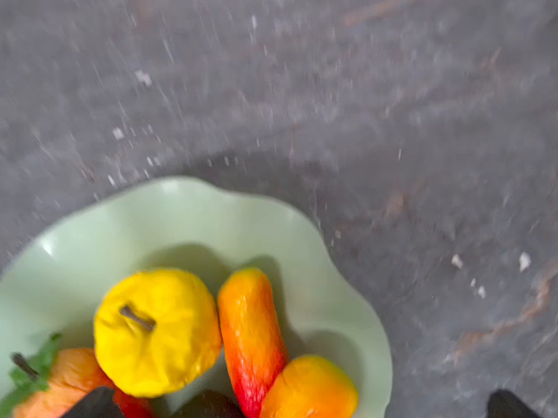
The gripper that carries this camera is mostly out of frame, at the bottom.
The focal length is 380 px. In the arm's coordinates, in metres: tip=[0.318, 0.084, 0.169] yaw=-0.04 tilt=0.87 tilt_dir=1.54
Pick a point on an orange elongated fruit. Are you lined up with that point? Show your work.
Orange elongated fruit: pixel (310, 404)
Going straight down, the gripper lands at: (318, 386)
Error right in the image ≈ -0.005 m
Error up in the image ≈ -0.007 m
Image right, in the arm's axes = (cos(yaw), sin(yaw)) = (cos(-0.04), sin(-0.04)) = (0.999, -0.040)
Image up, in the arm's axes = (-sin(yaw), cos(yaw)) = (0.040, 0.999)
Move = error right × image right + error up × image up = -0.005 × (0.999, -0.040) + (-0.007) × (0.040, 0.999) = (-0.005, -0.007) m
New position = tip + move = (0.318, 0.084) + (-0.005, -0.007) = (0.313, 0.077) m
Length of the move = √((-0.005)² + (-0.007)²) = 0.009 m
Lined up (within 0.02 m)? 0.009 < 0.02, so yes
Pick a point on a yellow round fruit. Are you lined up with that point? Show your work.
Yellow round fruit: pixel (156, 318)
Going straight down, the gripper lands at: (318, 386)
Error right in the image ≈ -0.086 m
Error up in the image ≈ 0.030 m
Image right, in the arm's axes = (cos(yaw), sin(yaw)) = (cos(-0.04), sin(-0.04)) = (0.999, -0.040)
Image up, in the arm's axes = (-sin(yaw), cos(yaw)) = (0.040, 0.999)
Move = error right × image right + error up × image up = -0.086 × (0.999, -0.040) + 0.030 × (0.040, 0.999) = (-0.085, 0.033) m
New position = tip + move = (0.318, 0.084) + (-0.085, 0.033) = (0.233, 0.117) m
Length of the move = √((-0.085)² + 0.033²) = 0.091 m
Lined up (within 0.02 m)? 0.091 ≥ 0.02, so no
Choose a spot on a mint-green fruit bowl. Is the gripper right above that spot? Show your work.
Mint-green fruit bowl: pixel (176, 222)
Going straight down, the gripper lands at: (318, 386)
Error right in the image ≈ -0.088 m
Error up in the image ≈ 0.083 m
Image right, in the arm's axes = (cos(yaw), sin(yaw)) = (cos(-0.04), sin(-0.04)) = (0.999, -0.040)
Image up, in the arm's axes = (-sin(yaw), cos(yaw)) = (0.040, 0.999)
Move = error right × image right + error up × image up = -0.088 × (0.999, -0.040) + 0.083 × (0.040, 0.999) = (-0.085, 0.086) m
New position = tip + move = (0.318, 0.084) + (-0.085, 0.086) = (0.233, 0.170) m
Length of the move = √((-0.085)² + 0.086²) = 0.121 m
Lined up (within 0.02 m)? 0.121 ≥ 0.02, so no
